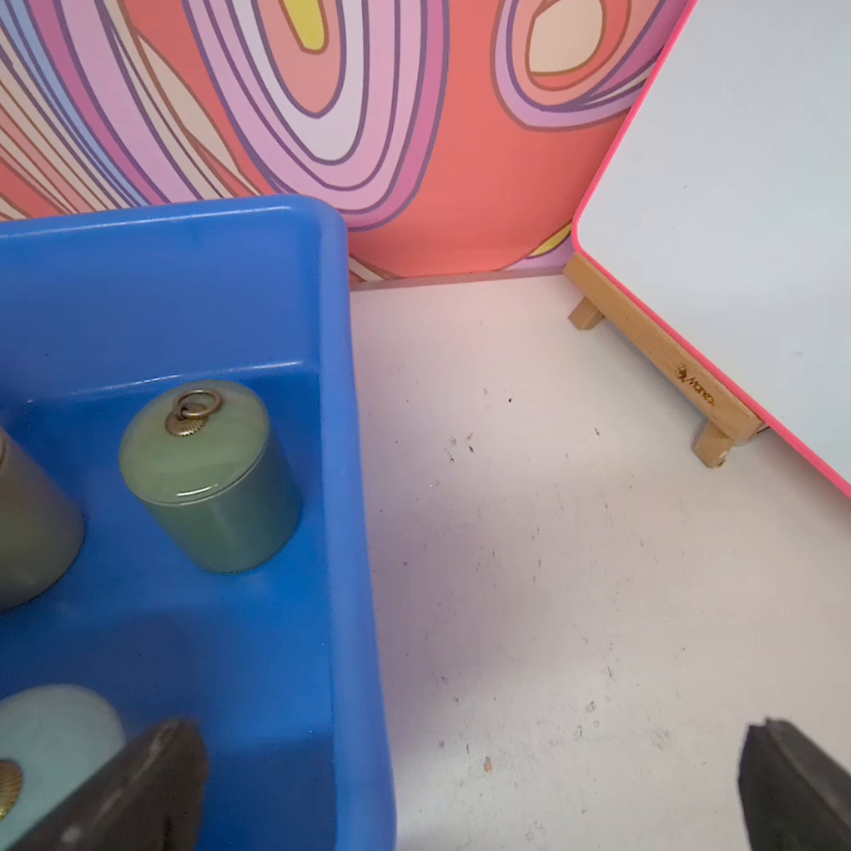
Bucketing x into two bins where bin 0 is the left half, which does the green canister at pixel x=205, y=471 fall in, column 1 or column 0?
column 0
Is a small leftward camera yaw a good way to centre the green canister?
yes
